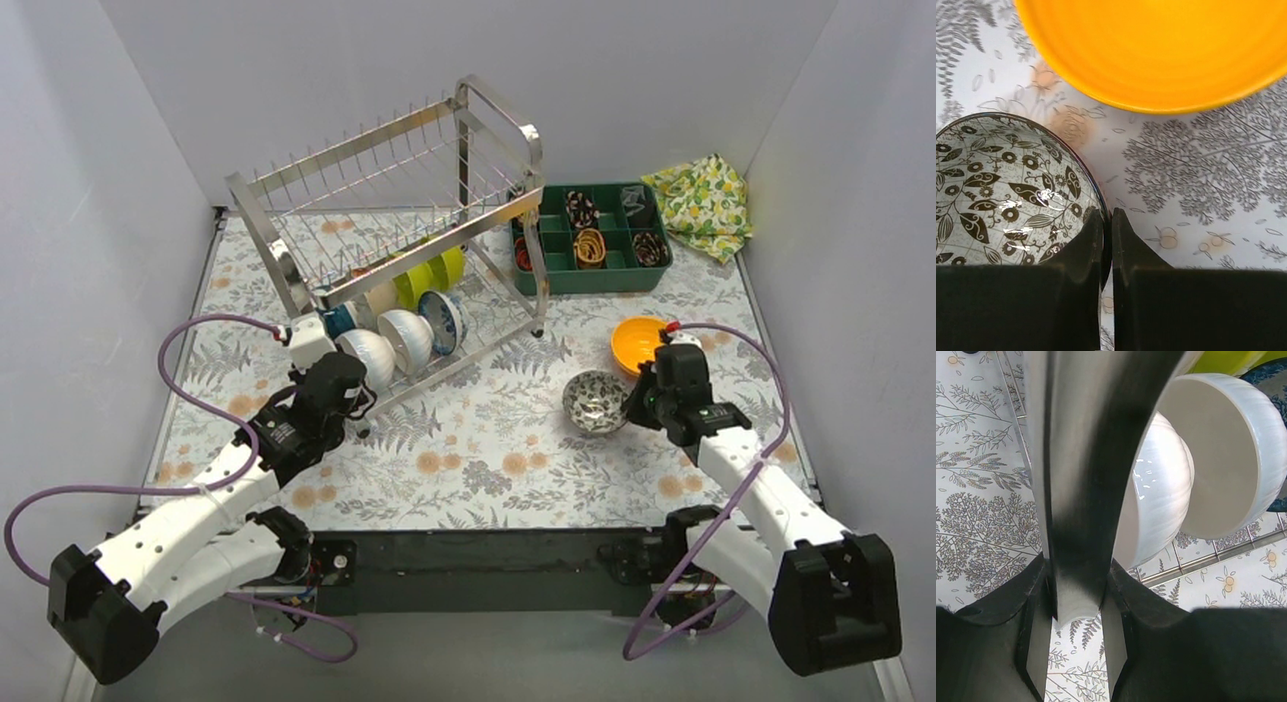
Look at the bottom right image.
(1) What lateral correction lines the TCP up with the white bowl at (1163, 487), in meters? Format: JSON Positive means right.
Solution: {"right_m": 0.044}
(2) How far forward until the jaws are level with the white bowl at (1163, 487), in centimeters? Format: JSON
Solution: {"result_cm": 2.9}
